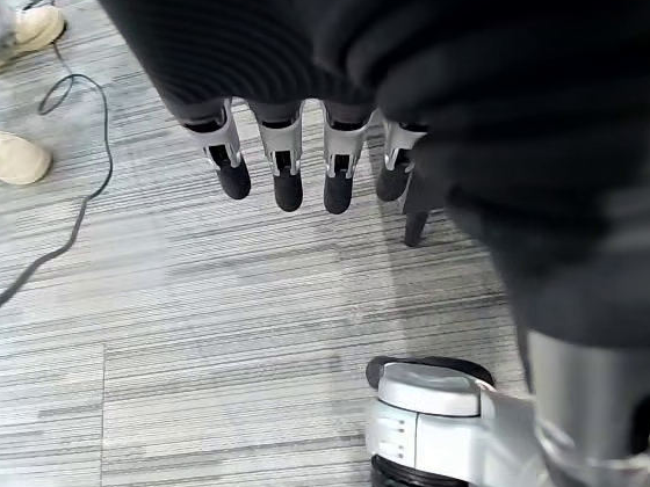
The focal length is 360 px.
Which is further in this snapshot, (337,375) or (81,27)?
(81,27)

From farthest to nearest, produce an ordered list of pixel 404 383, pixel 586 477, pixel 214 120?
1. pixel 404 383
2. pixel 214 120
3. pixel 586 477

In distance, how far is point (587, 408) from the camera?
2.82 inches

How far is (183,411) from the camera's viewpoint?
0.576 metres

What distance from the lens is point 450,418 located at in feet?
0.750

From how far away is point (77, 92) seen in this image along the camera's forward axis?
76.6 cm

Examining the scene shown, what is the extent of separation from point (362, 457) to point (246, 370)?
0.220m

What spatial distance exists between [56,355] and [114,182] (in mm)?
325

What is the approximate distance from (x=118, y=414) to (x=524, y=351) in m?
0.684

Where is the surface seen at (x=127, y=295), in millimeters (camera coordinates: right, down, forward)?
(-347, 91, 634)

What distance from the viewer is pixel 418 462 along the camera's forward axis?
227 mm

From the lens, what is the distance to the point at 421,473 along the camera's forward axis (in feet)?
0.763

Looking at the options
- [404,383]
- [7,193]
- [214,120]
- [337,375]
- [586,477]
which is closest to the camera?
[586,477]

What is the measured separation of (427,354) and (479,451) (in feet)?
1.203

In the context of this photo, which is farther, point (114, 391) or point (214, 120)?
point (114, 391)

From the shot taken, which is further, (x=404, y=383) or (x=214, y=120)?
(x=404, y=383)

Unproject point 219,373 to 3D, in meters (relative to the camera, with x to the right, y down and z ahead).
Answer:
(-0.170, 0.213, 0.583)

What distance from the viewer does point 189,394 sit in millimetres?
581

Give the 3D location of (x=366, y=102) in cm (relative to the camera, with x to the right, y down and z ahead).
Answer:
(1.0, -3.4, 9.0)

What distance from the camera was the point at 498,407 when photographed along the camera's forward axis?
0.214m

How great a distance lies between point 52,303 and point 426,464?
69.4 centimetres

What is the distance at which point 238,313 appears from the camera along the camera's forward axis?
604mm

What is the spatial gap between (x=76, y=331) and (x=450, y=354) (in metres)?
0.632
